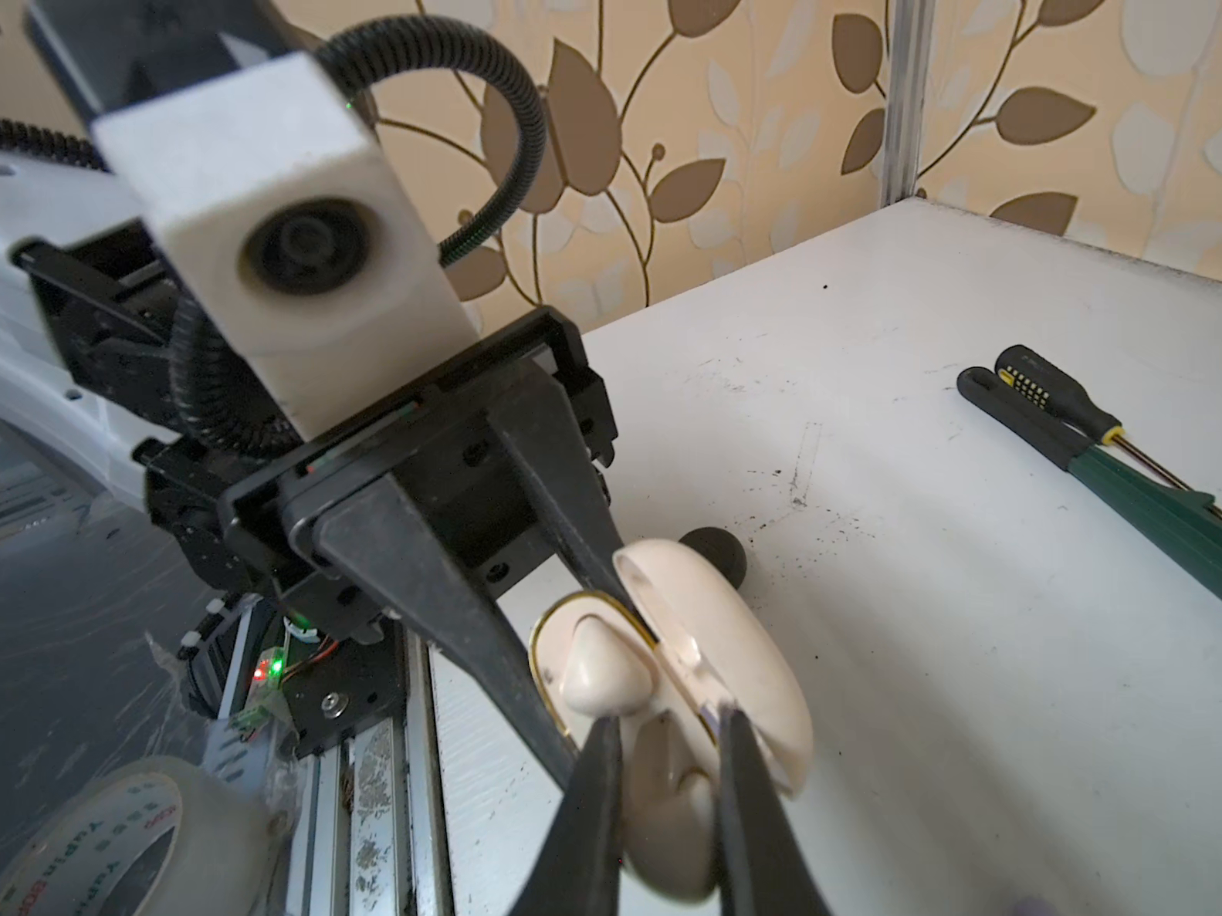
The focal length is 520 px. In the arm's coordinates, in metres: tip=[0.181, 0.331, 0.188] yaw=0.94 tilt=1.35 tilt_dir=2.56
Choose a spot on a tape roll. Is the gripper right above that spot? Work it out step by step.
Tape roll: at (104, 850)
Going straight down, the gripper lands at: (666, 756)
Offset right in the image ≈ -0.317 m
Offset up in the image ≈ 0.039 m (measured parallel to the ground, though from here the point appears below the landing spot)
Image right, in the arm's axes = (cos(yaw), sin(yaw)) = (cos(0.94), sin(0.94)) = (0.590, 0.808)
Image up, in the arm's axes = (-sin(yaw), cos(yaw)) = (-0.808, 0.590)
Move = offset right × image right + offset up × image up = -0.317 × (0.590, 0.808) + 0.039 × (-0.808, 0.590) = (-0.219, -0.233) m
New position = tip + move = (0.181, 0.331) + (-0.219, -0.233) = (-0.038, 0.098) m
Distance to move = √((-0.219)² + (-0.233)²) = 0.320 m
Lined up (within 0.02 m)? 0.320 ≥ 0.02, so no
